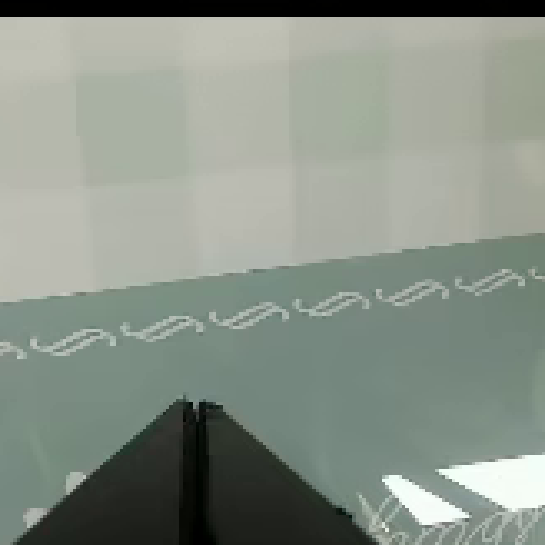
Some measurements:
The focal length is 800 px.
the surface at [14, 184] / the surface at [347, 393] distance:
15.9 cm
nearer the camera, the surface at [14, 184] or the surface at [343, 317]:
The surface at [14, 184]
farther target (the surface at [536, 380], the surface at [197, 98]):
The surface at [536, 380]
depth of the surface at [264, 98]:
29.8 cm
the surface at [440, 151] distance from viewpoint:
32.3 cm
